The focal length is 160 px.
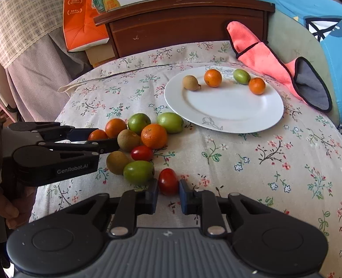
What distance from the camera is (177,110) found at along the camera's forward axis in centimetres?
22.7

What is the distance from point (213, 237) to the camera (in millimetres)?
53

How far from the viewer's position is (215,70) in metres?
0.26

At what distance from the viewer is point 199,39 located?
0.38 m

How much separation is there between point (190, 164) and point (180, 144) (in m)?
0.03

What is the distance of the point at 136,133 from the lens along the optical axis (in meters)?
0.22

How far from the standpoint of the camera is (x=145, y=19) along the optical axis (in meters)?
0.34

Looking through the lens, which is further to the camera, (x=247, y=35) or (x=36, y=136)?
(x=247, y=35)

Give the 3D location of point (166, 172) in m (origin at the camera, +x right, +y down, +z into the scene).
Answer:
(-0.004, 0.030, 0.149)

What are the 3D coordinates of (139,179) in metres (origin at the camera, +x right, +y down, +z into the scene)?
(-0.033, 0.042, 0.165)

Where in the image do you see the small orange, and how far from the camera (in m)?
(97, 135), 0.206 m

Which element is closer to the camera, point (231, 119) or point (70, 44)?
point (231, 119)

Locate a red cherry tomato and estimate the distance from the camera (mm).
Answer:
(168, 182), 140 mm

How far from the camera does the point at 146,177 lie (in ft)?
0.54

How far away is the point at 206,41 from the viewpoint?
1.273ft

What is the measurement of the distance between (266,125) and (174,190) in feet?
0.49

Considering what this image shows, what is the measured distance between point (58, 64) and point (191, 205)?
2.004 ft

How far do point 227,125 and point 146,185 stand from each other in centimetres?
12.4

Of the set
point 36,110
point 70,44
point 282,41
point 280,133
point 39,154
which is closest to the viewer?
point 39,154
